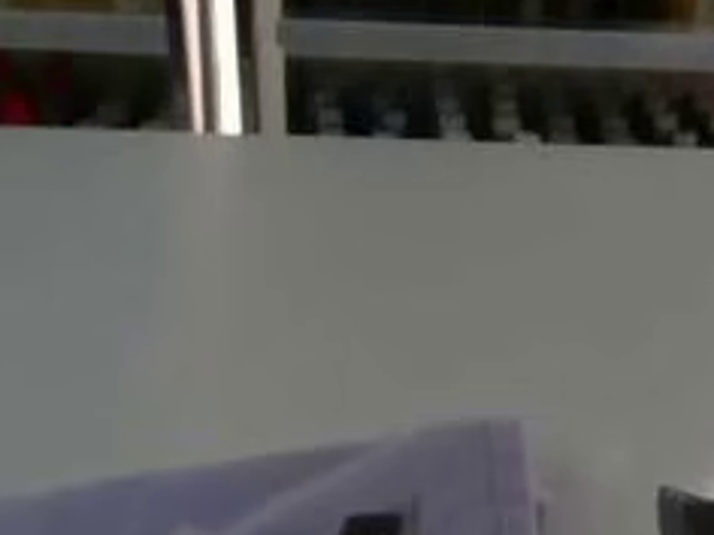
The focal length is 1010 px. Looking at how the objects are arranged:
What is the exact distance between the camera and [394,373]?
0.46m

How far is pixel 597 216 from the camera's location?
618mm

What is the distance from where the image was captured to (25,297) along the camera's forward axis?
51.8 cm

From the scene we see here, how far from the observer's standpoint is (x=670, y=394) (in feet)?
1.44

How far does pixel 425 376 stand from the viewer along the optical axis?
453mm

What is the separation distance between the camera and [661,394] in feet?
1.44

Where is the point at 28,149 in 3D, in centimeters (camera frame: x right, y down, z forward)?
(-20.9, -7.6, 69.8)

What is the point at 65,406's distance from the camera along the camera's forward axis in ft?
1.42

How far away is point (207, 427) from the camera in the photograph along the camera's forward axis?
1.370 feet

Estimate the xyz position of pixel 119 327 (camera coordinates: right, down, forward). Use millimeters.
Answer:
(-108, 29, 493)

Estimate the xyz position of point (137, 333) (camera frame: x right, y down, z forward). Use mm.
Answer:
(-99, 32, 487)

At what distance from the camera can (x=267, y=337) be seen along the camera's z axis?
1.587ft

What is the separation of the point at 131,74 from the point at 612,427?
0.74 m
